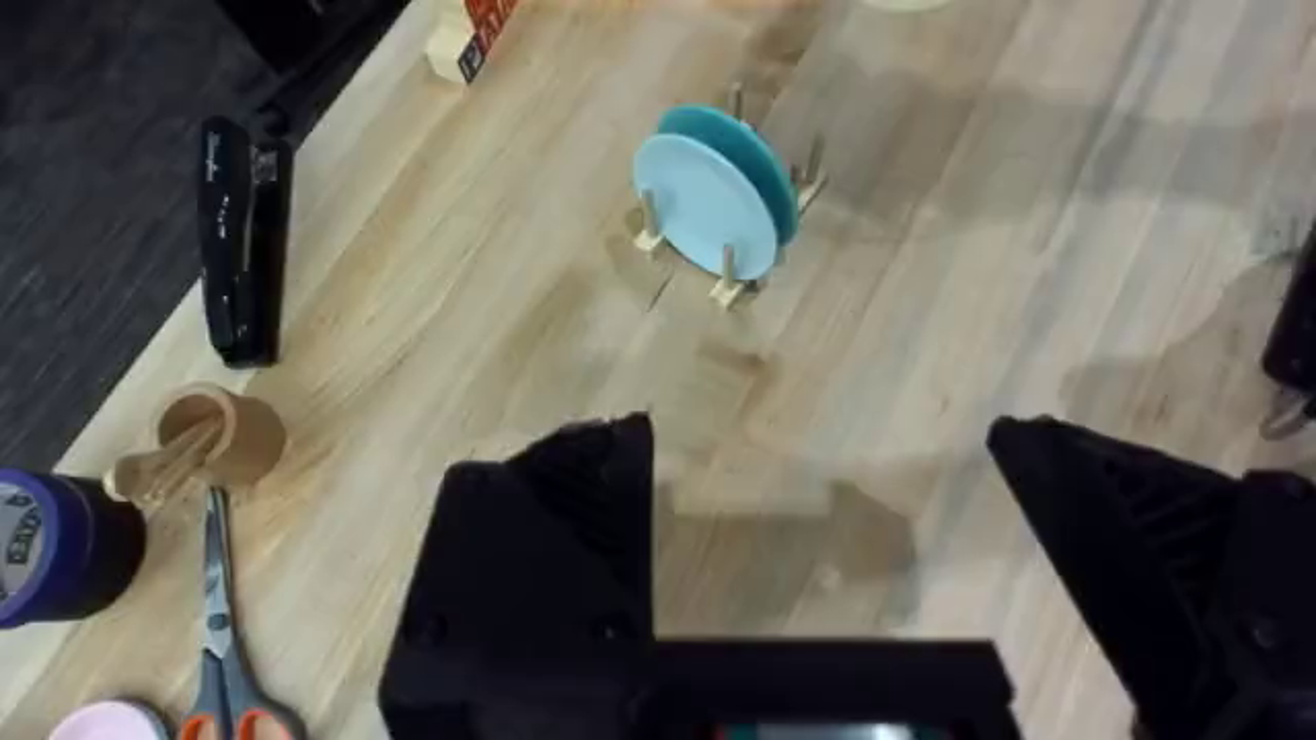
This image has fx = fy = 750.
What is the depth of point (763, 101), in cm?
57.8
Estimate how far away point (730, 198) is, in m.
0.453
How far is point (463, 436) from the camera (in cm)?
51.9
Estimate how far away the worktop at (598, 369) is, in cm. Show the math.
True size: about 78.6 cm
Edges: (134, 369), (1257, 369)
Size in the image = 1257 - 134 = 1123 px
Distance = focal length * true size / size in the image = 750 * 78.6 / 1123 = 52.5 cm
